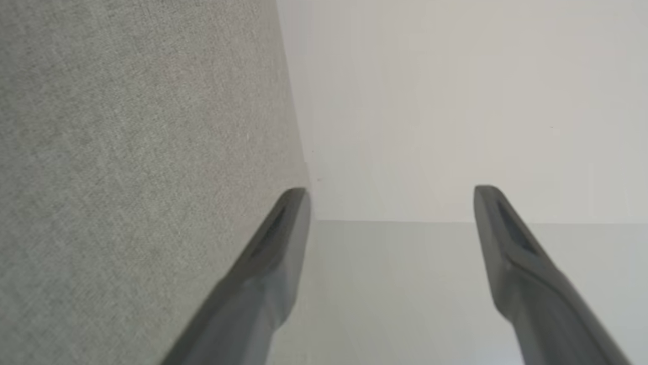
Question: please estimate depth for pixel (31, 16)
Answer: The depth is 0.145 m.

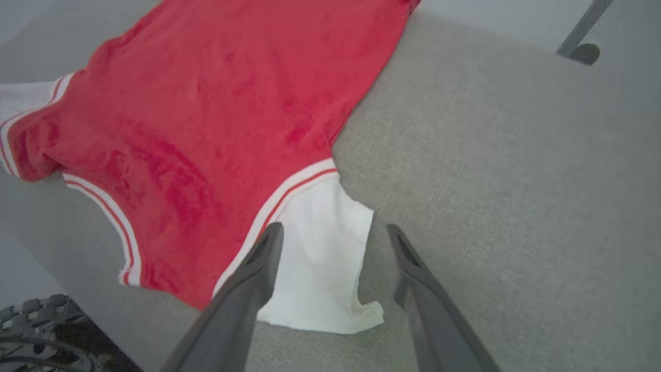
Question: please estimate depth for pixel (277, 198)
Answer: The depth is 0.211 m.

